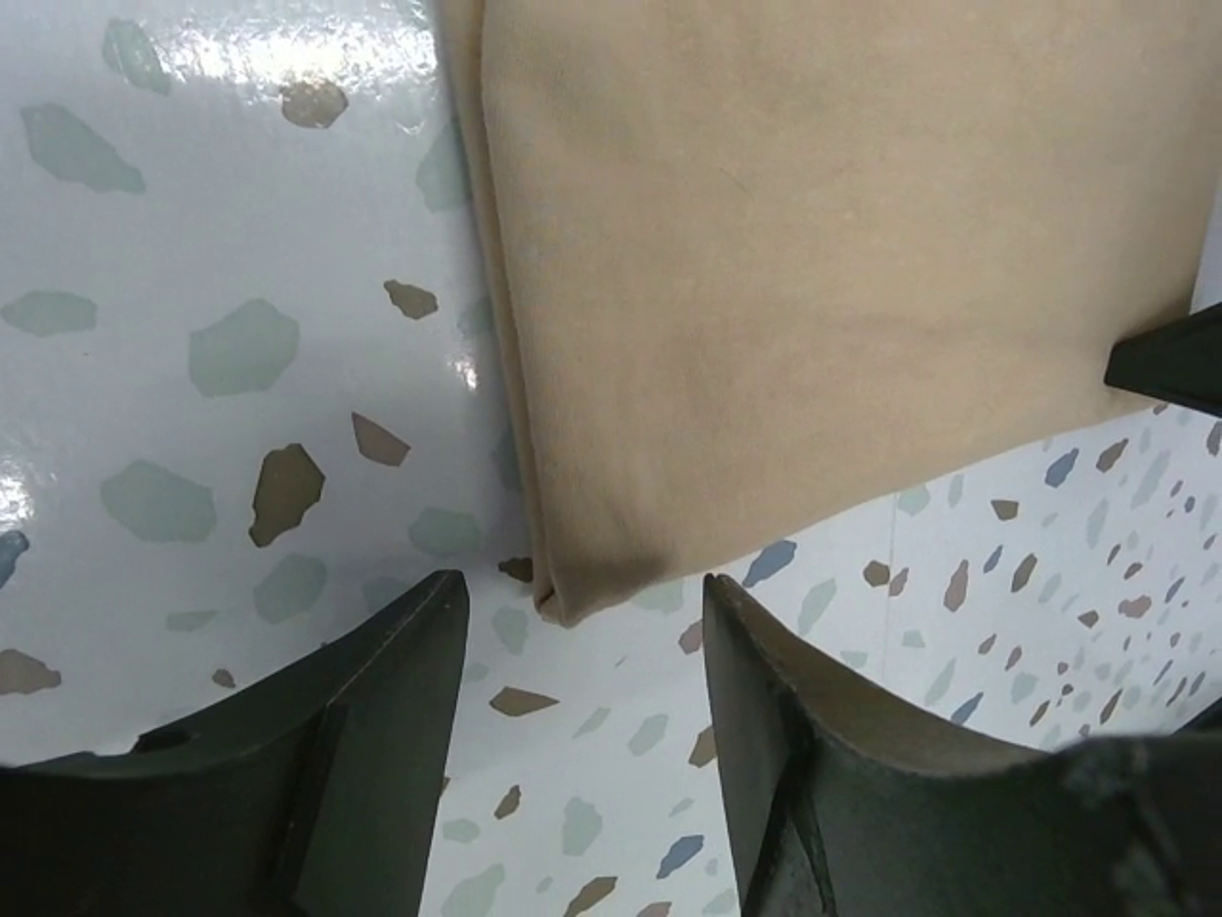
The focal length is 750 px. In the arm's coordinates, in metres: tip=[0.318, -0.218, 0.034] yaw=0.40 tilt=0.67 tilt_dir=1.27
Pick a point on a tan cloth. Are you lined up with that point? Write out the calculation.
Tan cloth: at (825, 253)
Where the gripper would land if lowered straight down: (545, 549)
Gap right in the image ≈ 0.070 m
Gap up in the image ≈ 0.061 m
Image right, in the arm's axes = (cos(yaw), sin(yaw)) = (cos(0.40), sin(0.40)) = (0.921, 0.389)
Image up, in the arm's axes = (-sin(yaw), cos(yaw)) = (-0.389, 0.921)
Move = gap right × image right + gap up × image up = 0.070 × (0.921, 0.389) + 0.061 × (-0.389, 0.921) = (0.041, 0.083) m
Goal = tip + move = (0.318, -0.218) + (0.041, 0.083) = (0.359, -0.135) m
Distance to move = √(0.041² + 0.083²) = 0.093 m
Lined up (within 0.02 m)? 0.093 ≥ 0.02, so no
